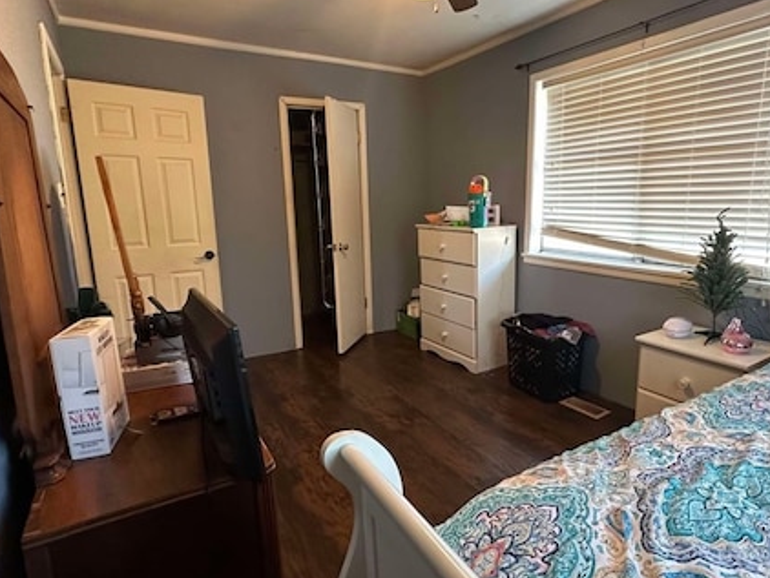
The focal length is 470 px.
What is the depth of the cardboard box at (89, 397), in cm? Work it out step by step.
Edges: (80, 319), (103, 456)
Actual span ≈ 30.8 cm
Apparent span = √((103 − 80)² + (456 − 319)²) = 139 px
Depth = focal length × actual span ÷ apparent span = 470 × 30.8 ÷ 139 = 104.1 cm
